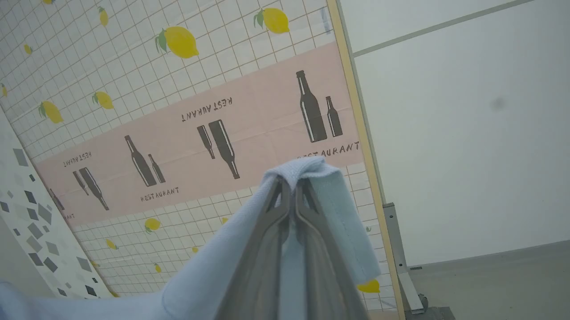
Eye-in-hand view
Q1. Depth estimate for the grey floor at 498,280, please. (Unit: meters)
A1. 0.739

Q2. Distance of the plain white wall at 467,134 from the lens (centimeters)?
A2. 67.1

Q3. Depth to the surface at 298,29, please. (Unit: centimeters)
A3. 52.4

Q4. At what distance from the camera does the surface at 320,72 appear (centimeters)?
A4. 54.3

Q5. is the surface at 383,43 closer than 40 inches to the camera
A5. Yes

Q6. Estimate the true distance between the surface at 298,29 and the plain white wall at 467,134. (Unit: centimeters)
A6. 60.5

